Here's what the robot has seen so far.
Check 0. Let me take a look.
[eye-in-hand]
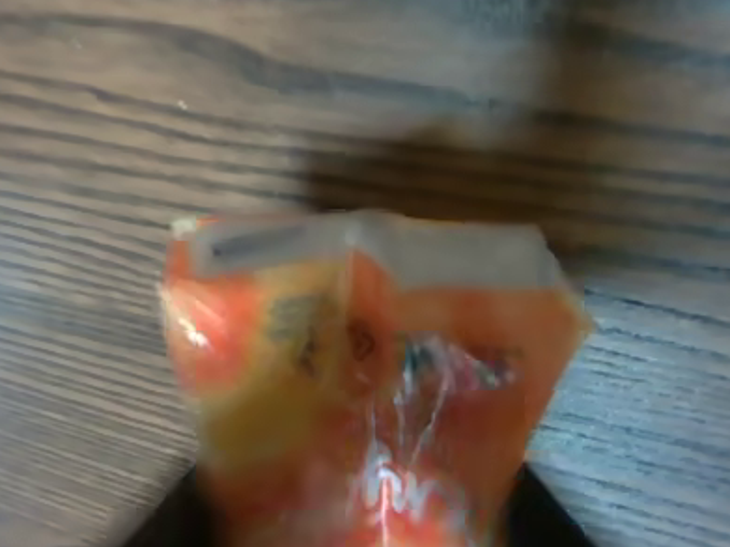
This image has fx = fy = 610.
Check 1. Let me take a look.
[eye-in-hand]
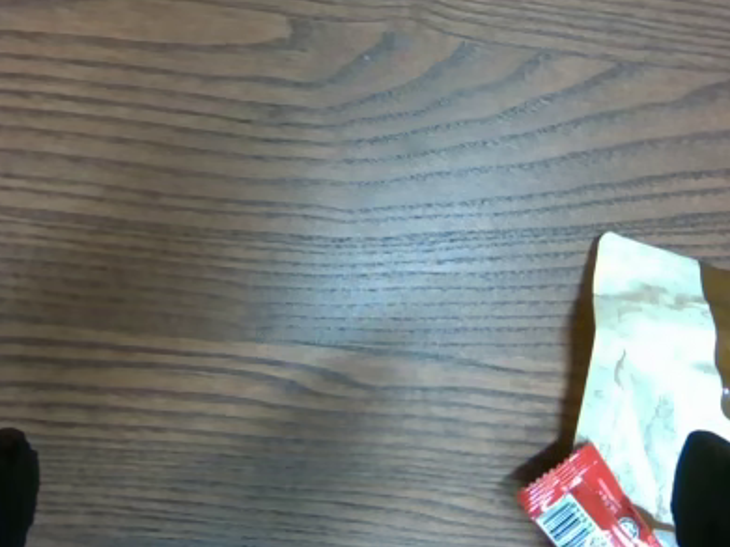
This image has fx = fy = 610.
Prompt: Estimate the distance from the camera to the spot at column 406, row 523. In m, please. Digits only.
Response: 0.226

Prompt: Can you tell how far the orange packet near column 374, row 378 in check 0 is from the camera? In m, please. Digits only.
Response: 0.074

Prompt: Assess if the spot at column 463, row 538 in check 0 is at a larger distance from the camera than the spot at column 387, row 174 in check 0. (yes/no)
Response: No.

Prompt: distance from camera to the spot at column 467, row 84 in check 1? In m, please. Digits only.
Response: 0.233

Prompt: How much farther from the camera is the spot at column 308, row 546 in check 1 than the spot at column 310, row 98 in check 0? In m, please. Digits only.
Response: 0.113

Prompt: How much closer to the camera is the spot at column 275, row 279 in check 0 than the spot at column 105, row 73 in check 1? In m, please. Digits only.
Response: 0.138

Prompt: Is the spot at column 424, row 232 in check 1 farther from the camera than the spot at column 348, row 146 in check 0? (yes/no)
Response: Yes.

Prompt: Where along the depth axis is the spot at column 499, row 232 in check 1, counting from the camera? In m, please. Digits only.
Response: 0.234

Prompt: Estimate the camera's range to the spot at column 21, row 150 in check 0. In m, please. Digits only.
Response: 0.134

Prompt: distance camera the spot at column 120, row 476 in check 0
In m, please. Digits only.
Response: 0.172

